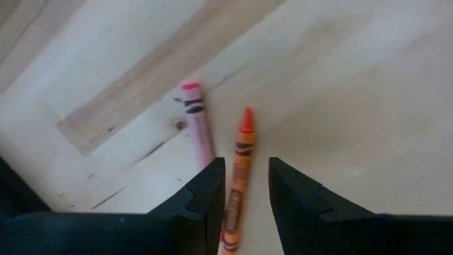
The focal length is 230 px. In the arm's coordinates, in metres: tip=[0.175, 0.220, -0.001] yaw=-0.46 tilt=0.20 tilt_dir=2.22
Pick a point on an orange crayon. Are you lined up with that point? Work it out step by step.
Orange crayon: pixel (241, 170)
Where the gripper would land: (250, 163)
Offset right in the image ≈ -0.004 m
Offset up in the image ≈ -0.003 m
Image right, in the arm's axes = (cos(yaw), sin(yaw)) = (cos(-0.46), sin(-0.46)) = (0.896, -0.444)
Image up, in the arm's axes = (-sin(yaw), cos(yaw)) = (0.444, 0.896)
Move = offset right × image right + offset up × image up = -0.004 × (0.896, -0.444) + (-0.003) × (0.444, 0.896) = (-0.005, -0.001) m
Target = tip + move = (0.175, 0.220) + (-0.005, -0.001) = (0.170, 0.219) m
Distance to move = √((-0.005)² + (-0.001)²) = 0.005 m
Lined up (within 0.02 m)? 0.005 < 0.02, so yes
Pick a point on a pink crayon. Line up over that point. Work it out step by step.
Pink crayon: pixel (197, 121)
Where the gripper would land: (250, 163)
Offset right in the image ≈ -0.027 m
Offset up in the image ≈ 0.021 m
Image right, in the arm's axes = (cos(yaw), sin(yaw)) = (cos(-0.46), sin(-0.46)) = (0.896, -0.444)
Image up, in the arm's axes = (-sin(yaw), cos(yaw)) = (0.444, 0.896)
Move = offset right × image right + offset up × image up = -0.027 × (0.896, -0.444) + 0.021 × (0.444, 0.896) = (-0.015, 0.031) m
Target = tip + move = (0.175, 0.220) + (-0.015, 0.031) = (0.160, 0.251) m
Distance to move = √((-0.015)² + 0.031²) = 0.034 m
Lined up already (within 0.02 m)? 0.034 ≥ 0.02, so no
